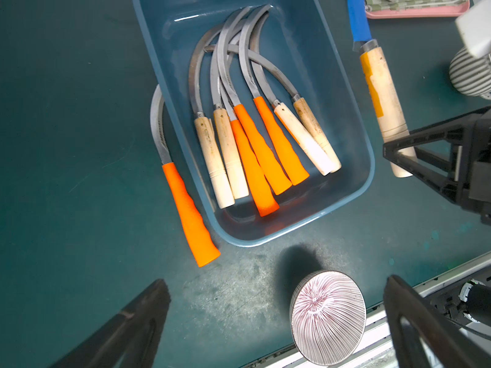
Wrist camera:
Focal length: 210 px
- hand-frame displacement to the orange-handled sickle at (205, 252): left 9 centimetres / down 13 centimetres / forward 15 centimetres
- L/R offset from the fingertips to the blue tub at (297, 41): right 5 centimetres
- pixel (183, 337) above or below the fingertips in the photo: below
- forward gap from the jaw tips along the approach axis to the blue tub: 35 centimetres
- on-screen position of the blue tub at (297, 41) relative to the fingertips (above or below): above
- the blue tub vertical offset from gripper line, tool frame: up 13 centimetres
